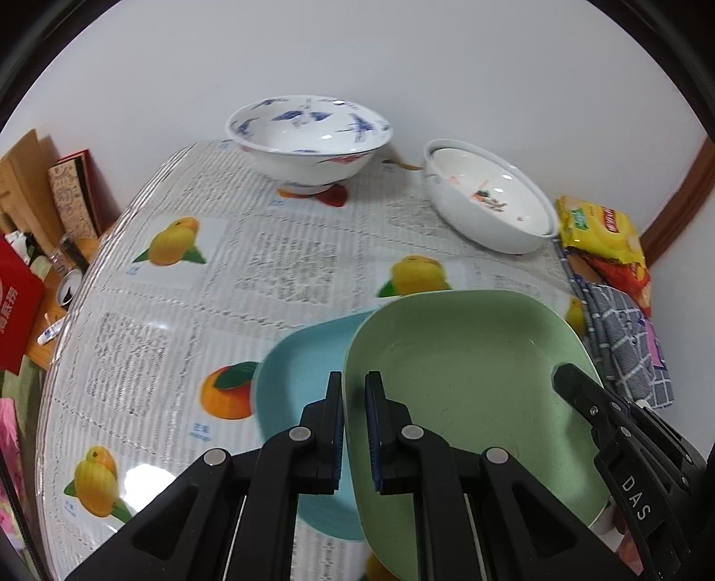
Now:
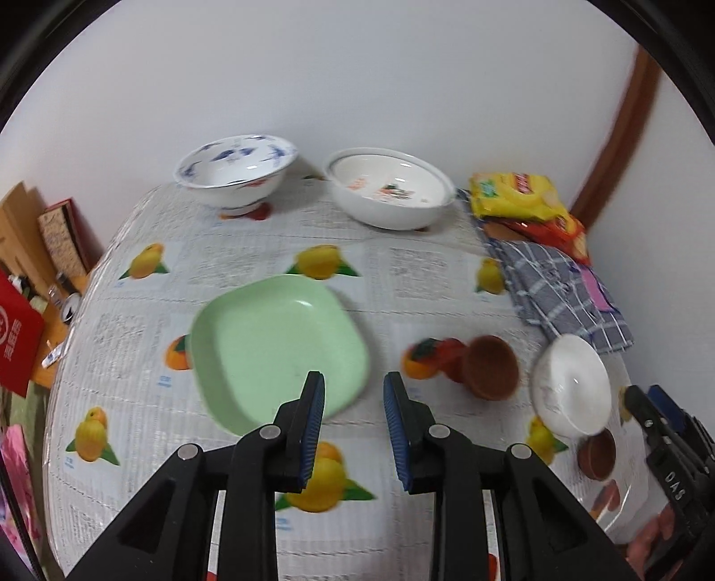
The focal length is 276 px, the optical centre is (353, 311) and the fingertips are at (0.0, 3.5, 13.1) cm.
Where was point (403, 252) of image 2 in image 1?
[505, 281]
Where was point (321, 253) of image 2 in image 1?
[420, 268]
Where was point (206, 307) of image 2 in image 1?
[283, 340]
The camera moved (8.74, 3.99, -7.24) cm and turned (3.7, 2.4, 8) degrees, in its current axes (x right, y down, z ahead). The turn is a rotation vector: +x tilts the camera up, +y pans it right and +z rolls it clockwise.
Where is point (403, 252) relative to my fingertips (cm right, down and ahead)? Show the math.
Same point in image 1: (505, 281)
Lens distortion: too large to triangulate
Depth: about 35.7 cm
Right of the camera: about 6.6 cm
Down from the camera: about -7.8 cm
From the fingertips = (right, down, depth) - fingertips = (6.6, -7.8, 35.7) - (0.0, 3.5, 13.1) = (6.6, -11.3, 22.6) cm
Would the fingertips close on that exact spot? no
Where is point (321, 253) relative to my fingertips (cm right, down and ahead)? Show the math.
Same point in image 1: (420, 268)
Lens distortion: small
With the camera's turn undone = (420, 268) rotated by (-3.7, -2.4, -8) degrees = (402, 278)
Shift in x = 402 - 321 = 81 px
Pixels from centre = 402 - 353 = 49 px
Depth = (focal length * move right - pixels from centre * move ahead) / shift = (276 * 8.74 - 49 * (-7.24)) / 81 = (2412.24 - (-354.76)) / 81 = 2767 / 81 = 34.2 cm
Right of the camera: about -4.1 cm
Down from the camera: about -7.3 cm
From the fingertips = (right, down, depth) - fingertips = (-4.1, -7.3, 34.2) - (0.0, 3.5, 13.1) = (-4.1, -10.8, 21.1) cm
Would the fingertips close on that exact spot? no
